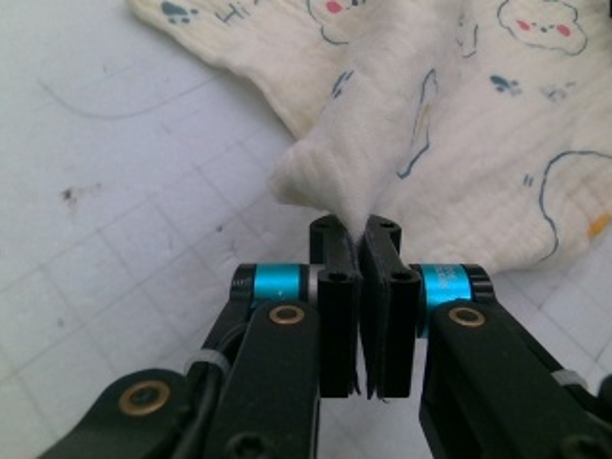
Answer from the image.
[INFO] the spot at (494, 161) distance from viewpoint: 17cm
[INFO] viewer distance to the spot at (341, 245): 9cm
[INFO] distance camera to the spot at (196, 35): 18cm
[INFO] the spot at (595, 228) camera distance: 17cm
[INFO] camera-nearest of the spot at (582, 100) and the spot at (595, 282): the spot at (595, 282)
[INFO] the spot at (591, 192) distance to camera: 17cm
